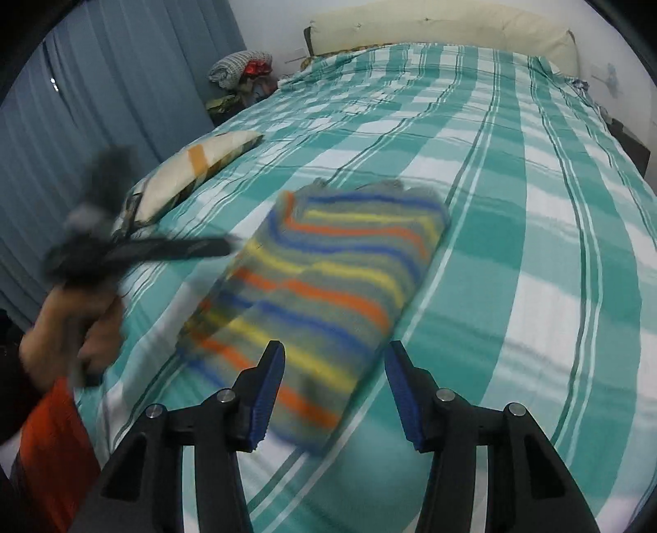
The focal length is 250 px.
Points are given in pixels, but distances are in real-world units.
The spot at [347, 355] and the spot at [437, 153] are 12.9 inches apart.
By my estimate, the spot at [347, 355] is 6.5 inches from the camera.
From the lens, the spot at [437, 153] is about 12.8 inches away.
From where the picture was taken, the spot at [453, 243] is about 8.2 inches away.
